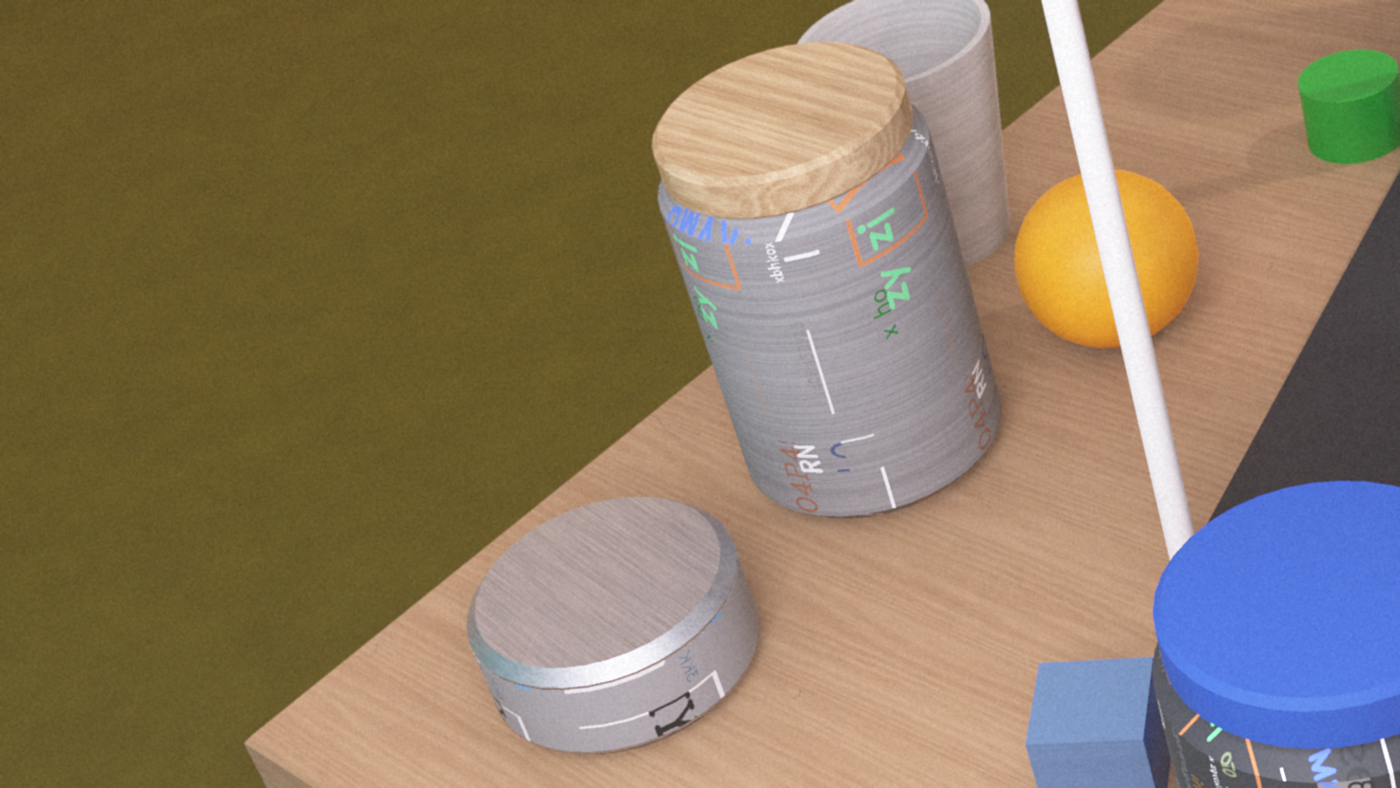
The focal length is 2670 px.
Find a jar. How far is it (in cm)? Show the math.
Location: (827, 279)
Endpoints: (756, 54), (907, 506)
Apparent span = √((907 - 756)² + (506 - 54)²) = 477 px
Real span ≈ 14.8 cm
Distance from the camera = focal length · real span / apparent span = 2670 · 14.8 / 477 = 82.8 cm
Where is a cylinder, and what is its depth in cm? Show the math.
Location: (1351, 106)
Endpoints: (1349, 50), (1349, 163)
Apparent span = 163 - 50 = 113 px
Real span ≈ 4.1 cm
Distance from the camera = focal length · real span / apparent span = 2670 · 4.1 / 113 = 96.9 cm
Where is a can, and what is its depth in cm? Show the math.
Location: (614, 625)
Endpoints: (482, 672), (745, 579)
Apparent span = √((745 - 482)² + (672 - 579)²) = 279 px
Real span ≈ 8.2 cm
Distance from the camera = focal length · real span / apparent span = 2670 · 8.2 / 279 = 78.5 cm
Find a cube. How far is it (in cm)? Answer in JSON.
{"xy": [1097, 726], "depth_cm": 69.8}
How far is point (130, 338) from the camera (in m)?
2.530
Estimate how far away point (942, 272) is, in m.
0.810
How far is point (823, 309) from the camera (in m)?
0.792
